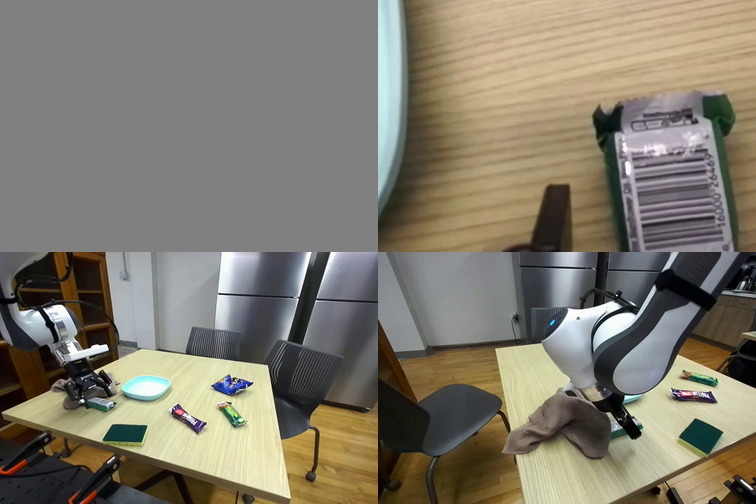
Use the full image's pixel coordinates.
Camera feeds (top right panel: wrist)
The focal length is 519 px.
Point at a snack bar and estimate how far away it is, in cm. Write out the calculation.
Pixel: (677, 207)
Edge pixels: (613, 214), (733, 200)
Size in pixels = √((733 − 613)² + (214 − 200)²) = 121 px
Real size ≈ 3.9 cm
Distance = focal length × real size / size in pixels = 519 × 3.9 / 121 = 16.7 cm
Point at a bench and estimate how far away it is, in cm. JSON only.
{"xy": [609, 22], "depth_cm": 20.8}
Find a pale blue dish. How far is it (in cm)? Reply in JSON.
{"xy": [393, 71], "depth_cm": 16.9}
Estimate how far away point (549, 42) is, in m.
0.21
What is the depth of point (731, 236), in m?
0.16
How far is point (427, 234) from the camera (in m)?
0.19
